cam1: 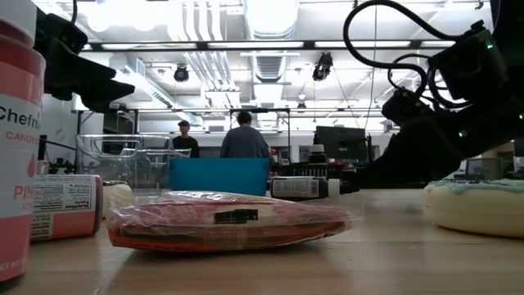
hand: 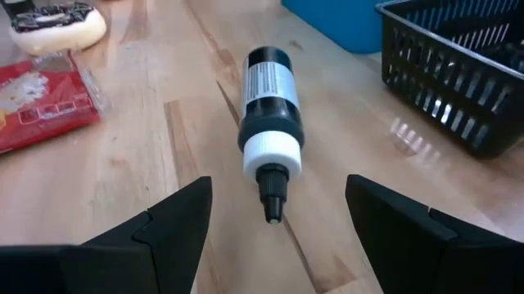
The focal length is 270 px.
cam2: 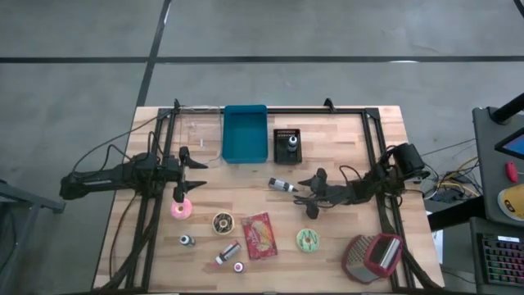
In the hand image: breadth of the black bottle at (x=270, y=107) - 1.2 inches
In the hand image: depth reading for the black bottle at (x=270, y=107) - 5.1 inches
